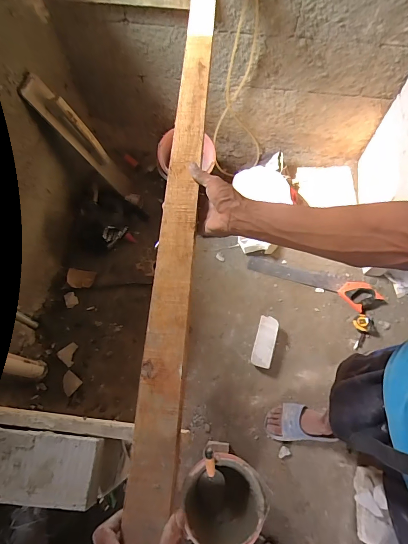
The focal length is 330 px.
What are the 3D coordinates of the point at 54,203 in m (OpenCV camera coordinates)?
(-0.633, -0.290, 1.386)

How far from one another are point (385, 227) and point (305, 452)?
42.67 inches

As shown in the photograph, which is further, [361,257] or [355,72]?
[355,72]

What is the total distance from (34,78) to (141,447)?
1.331 metres

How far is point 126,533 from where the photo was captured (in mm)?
371

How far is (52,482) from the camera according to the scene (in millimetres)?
390

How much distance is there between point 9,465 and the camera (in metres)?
0.395

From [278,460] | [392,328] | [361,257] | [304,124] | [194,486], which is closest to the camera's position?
[361,257]

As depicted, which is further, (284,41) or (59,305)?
(59,305)

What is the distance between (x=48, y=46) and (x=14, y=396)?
4.527 ft

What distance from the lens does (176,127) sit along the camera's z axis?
0.621 meters

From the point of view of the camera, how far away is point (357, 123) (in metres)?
1.488

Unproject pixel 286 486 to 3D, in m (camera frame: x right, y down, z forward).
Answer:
(0.286, 0.743, 1.135)

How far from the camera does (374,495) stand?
103.8 centimetres

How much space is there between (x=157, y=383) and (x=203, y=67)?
62.3 centimetres

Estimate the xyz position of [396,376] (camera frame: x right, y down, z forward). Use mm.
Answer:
(273, 148, 463)

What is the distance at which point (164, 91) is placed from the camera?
1524 millimetres

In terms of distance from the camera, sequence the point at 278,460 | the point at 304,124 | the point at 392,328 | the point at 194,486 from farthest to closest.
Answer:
the point at 304,124, the point at 392,328, the point at 278,460, the point at 194,486

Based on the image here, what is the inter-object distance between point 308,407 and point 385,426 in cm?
80.1

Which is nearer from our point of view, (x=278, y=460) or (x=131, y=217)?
(x=278, y=460)

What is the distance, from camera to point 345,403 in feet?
2.009

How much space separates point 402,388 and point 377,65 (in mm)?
1293

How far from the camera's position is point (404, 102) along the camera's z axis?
4.129 feet
